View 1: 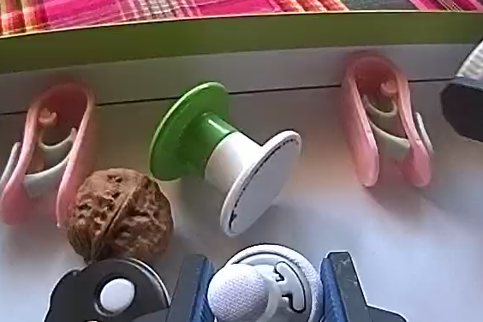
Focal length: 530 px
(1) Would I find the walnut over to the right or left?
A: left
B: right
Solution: A
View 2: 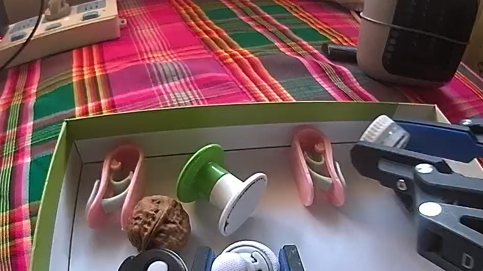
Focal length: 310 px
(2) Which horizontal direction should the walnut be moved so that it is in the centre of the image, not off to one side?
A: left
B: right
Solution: B
